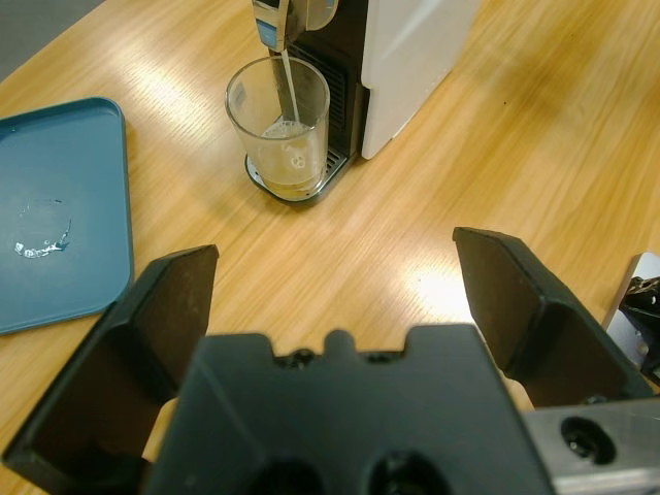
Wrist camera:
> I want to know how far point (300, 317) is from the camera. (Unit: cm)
28.0 cm.
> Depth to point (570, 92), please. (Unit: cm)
35.6 cm.
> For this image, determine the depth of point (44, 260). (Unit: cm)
28.9 cm.
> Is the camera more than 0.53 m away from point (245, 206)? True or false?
False.
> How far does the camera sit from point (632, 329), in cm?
27.0 cm.
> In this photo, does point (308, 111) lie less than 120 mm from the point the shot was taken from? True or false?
False.
